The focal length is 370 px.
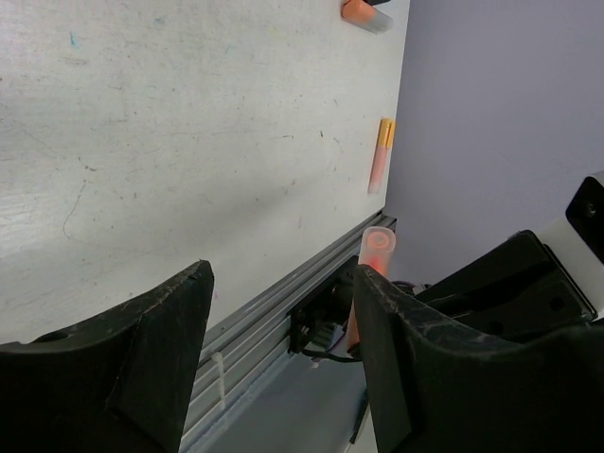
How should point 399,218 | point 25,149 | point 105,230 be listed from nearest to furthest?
point 25,149, point 105,230, point 399,218

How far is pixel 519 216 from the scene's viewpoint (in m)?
0.652

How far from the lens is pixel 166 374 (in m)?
0.098

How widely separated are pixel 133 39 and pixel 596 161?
66.2cm

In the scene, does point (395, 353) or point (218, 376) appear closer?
point (395, 353)

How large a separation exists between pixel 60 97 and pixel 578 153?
0.687 m

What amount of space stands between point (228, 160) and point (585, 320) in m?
0.251

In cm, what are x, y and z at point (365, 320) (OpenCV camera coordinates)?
(2.1, 3.0, 12.0)

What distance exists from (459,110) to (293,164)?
408 millimetres

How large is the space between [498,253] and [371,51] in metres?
0.365

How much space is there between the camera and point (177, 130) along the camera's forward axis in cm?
24.5

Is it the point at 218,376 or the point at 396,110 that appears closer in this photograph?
the point at 218,376

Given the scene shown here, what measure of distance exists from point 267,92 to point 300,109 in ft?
0.197

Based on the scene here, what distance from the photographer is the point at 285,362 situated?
1.566 ft

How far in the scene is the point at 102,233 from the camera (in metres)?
0.215

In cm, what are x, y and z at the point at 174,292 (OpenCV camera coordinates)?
(-3.7, 1.9, 10.7)

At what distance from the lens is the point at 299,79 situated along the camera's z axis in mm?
359

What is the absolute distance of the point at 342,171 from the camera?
496 millimetres

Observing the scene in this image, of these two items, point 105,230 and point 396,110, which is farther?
point 396,110

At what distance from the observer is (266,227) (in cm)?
36.6

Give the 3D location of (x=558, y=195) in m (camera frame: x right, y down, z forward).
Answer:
(0.422, -0.051, 0.614)

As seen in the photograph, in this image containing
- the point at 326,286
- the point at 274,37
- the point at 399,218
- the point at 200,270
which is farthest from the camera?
the point at 399,218

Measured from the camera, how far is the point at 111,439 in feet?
0.240
